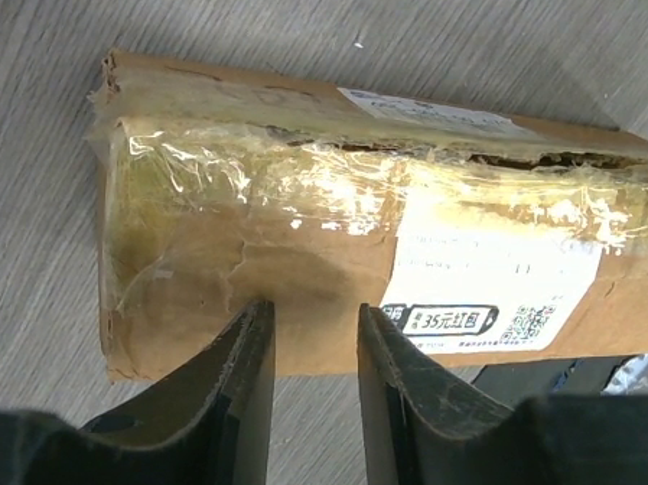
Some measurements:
On which side of the gripper's jaws does the box seen at (510,237) appear in the photo, left or right?
Answer: right
Is the white printed shipping label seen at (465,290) left or right of the fingertips from this viewpoint?
Answer: right
